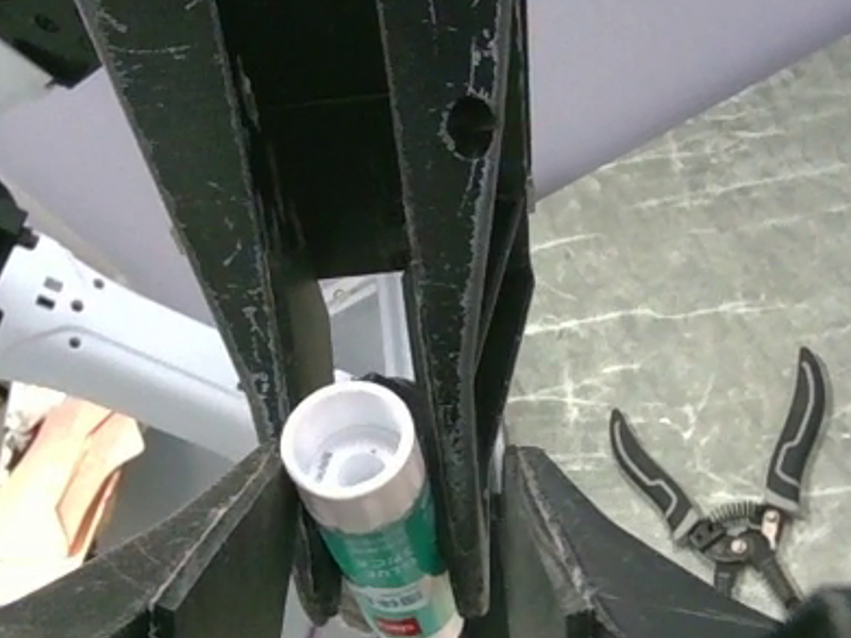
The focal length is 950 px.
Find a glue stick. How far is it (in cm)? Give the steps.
Pixel: (347, 445)
Opposite edges: (329, 548), (430, 498)
Size in the image = √((430 − 329)² + (548 − 498)²) = 113 px
Actual size ≈ 1.8 cm
Distance from the camera = focal length × actual size ÷ size in the image = 950 × 1.8 ÷ 113 = 15.1 cm
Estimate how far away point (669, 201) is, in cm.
69.5
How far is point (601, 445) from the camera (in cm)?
61.4
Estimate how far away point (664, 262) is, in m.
0.666
